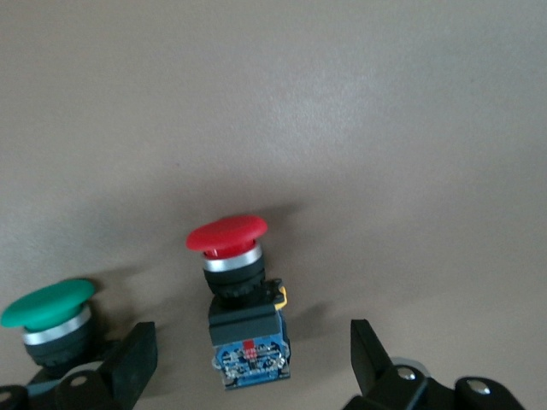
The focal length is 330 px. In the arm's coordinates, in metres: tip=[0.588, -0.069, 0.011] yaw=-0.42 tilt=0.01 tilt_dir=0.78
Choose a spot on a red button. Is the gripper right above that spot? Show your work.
Red button: pixel (235, 289)
Going straight down, the gripper lands at: (253, 326)
Gap right in the picture ≈ -0.008 m
Gap up in the picture ≈ 0.020 m
Picture right, in the arm's axes = (cos(yaw), sin(yaw)) = (cos(-0.42), sin(-0.42)) = (0.913, -0.408)
Picture up, in the arm's axes = (-sin(yaw), cos(yaw)) = (0.408, 0.913)
Move = gap right × picture right + gap up × picture up = -0.008 × (0.913, -0.408) + 0.020 × (0.408, 0.913) = (0.001, 0.022) m
New position = tip + move = (0.588, -0.069) + (0.001, 0.022) = (0.589, -0.047) m
Length of the move = √(0.001² + 0.022²) = 0.022 m
Lined up (within 0.02 m)? 0.022 ≥ 0.02, so no
